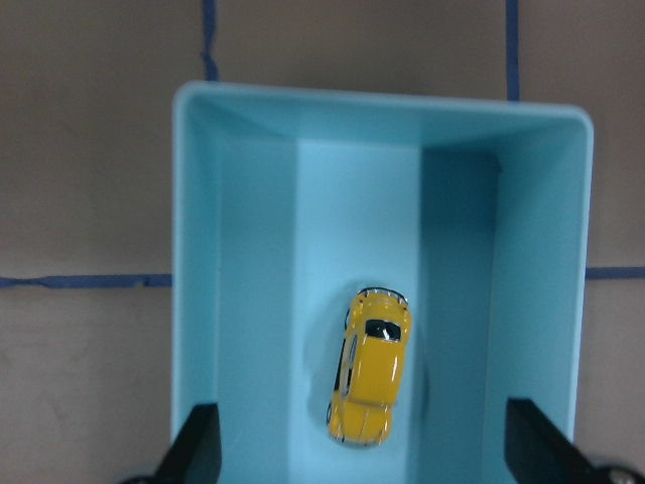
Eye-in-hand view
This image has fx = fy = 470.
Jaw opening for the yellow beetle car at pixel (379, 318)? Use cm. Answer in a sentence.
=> The real width of the yellow beetle car at pixel (379, 318) is roughly 4.6cm.
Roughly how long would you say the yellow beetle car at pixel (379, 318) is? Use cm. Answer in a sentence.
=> The real-world length of the yellow beetle car at pixel (379, 318) comes to approximately 11.5cm.
